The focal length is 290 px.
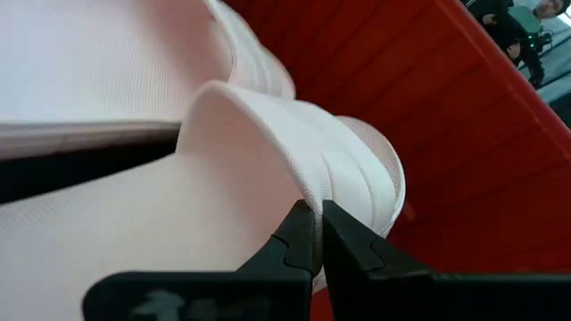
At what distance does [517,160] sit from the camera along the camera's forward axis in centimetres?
22.4

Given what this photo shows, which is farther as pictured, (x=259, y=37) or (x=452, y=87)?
(x=259, y=37)

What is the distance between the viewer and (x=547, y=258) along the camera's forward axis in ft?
0.715

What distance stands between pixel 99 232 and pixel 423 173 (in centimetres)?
25.9

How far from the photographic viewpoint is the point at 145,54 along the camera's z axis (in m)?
0.166

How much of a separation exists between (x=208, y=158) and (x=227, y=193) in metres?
0.022

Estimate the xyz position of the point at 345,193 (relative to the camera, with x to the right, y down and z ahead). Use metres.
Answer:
(0.024, 0.013, 0.116)

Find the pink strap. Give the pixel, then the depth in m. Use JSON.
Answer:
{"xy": [294, 152], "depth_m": 0.103}

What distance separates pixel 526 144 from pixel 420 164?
80mm

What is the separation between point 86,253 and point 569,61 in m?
3.202

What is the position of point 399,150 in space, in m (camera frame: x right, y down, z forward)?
(0.110, -0.012, 0.281)

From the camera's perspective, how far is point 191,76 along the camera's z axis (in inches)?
6.72

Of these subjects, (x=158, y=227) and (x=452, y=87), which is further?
(x=452, y=87)

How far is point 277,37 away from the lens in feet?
1.094

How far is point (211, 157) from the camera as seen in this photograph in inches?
5.80

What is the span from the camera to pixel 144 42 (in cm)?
17.0

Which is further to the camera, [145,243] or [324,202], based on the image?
[145,243]

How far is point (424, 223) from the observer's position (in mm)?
279
